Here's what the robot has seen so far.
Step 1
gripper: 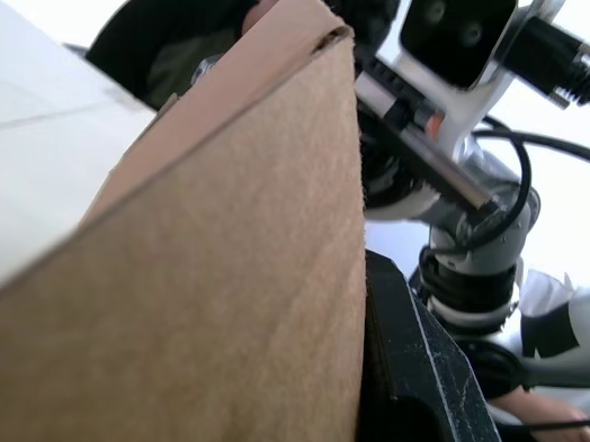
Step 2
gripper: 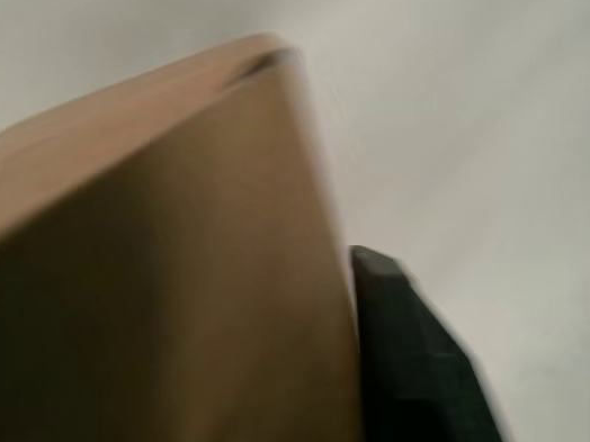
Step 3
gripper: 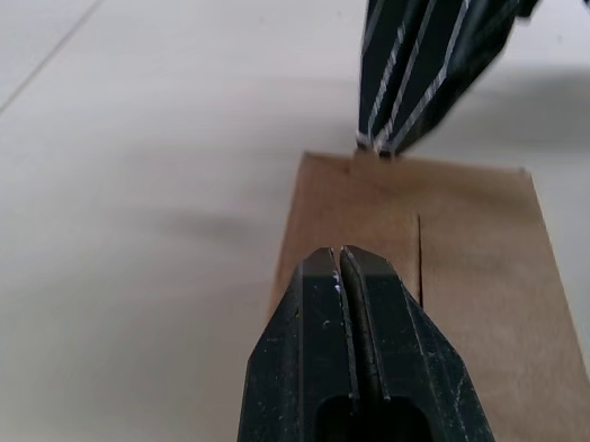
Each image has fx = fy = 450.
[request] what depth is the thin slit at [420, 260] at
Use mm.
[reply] 107 millimetres
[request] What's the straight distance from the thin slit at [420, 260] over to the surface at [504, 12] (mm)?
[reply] 56 millimetres
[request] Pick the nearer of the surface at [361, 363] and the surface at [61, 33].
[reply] the surface at [361, 363]
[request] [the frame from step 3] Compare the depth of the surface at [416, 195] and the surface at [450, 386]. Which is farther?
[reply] the surface at [416, 195]
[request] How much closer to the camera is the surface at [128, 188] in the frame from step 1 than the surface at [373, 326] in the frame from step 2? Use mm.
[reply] 22 millimetres
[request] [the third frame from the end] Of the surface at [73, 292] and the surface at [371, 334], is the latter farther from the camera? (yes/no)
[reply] yes
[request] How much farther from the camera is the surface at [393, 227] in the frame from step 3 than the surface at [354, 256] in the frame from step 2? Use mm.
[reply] 29 millimetres
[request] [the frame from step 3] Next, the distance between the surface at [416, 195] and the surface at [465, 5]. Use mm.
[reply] 48 millimetres
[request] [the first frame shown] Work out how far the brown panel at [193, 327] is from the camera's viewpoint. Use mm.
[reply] 51 millimetres
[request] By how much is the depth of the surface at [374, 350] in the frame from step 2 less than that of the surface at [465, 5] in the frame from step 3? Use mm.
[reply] 23 millimetres
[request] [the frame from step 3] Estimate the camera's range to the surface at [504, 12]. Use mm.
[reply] 91 millimetres
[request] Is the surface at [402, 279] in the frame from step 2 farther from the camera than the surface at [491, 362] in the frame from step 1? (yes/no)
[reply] no
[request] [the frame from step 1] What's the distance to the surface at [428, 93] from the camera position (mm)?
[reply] 161 millimetres
